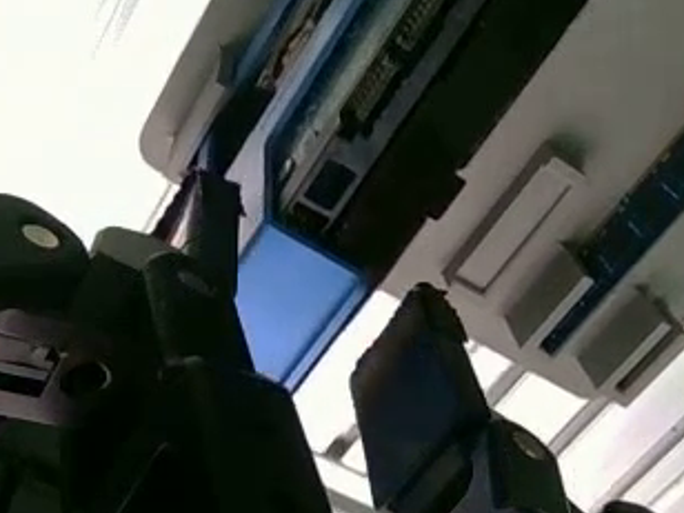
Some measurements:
How far back from the lens is point <507, 78> (cm)? Leave out the unit. 14.4
What distance is point <487, 496> from the camera at (cm)? Leave out the unit. 11.0
Does point <27, 487> lie farther from the camera than point <518, 400>? Return a boolean. true
Checking: how far is point <336, 267> from my camera right now (cm)? Leave out the unit. 15.2
Please report the distance between the lens and point <169, 109>. Give it in cm. Leave out the unit. 29.7
I'm wondering how far point <27, 487> is from point <336, 267>. Give it in cm. Leave out the unit. 133.0
